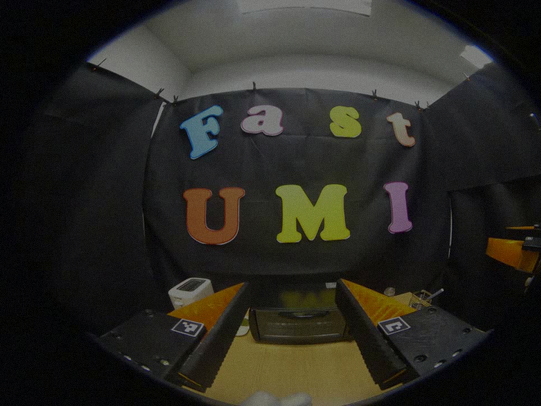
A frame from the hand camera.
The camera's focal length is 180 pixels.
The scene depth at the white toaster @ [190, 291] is 54 cm.
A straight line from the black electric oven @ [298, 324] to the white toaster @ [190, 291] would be 40 cm long.
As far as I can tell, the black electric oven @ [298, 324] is 37 cm from the camera.
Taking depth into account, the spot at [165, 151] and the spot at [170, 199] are 30 cm apart.
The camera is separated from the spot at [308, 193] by 80 cm.
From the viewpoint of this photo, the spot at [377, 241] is 73 cm away.
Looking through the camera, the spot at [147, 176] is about 76 cm away.
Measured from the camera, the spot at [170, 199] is 79 cm away.
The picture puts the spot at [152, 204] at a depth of 76 cm.
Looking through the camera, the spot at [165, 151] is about 81 cm away.
